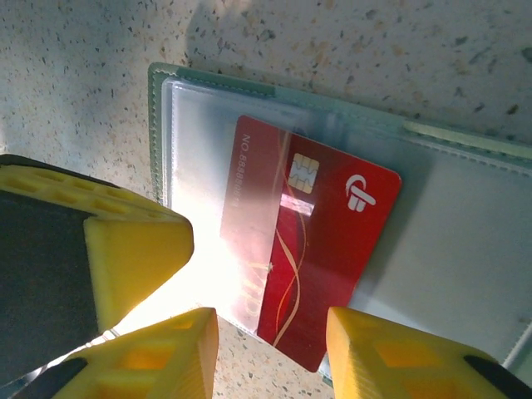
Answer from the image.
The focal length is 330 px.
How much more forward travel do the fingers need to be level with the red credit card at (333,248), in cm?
1.6 cm
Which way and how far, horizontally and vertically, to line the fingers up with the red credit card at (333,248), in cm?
1.9 cm right, then 1.5 cm up
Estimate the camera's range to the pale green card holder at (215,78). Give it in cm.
12.0 cm
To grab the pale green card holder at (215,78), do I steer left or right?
Left
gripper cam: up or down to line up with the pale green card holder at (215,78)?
Up
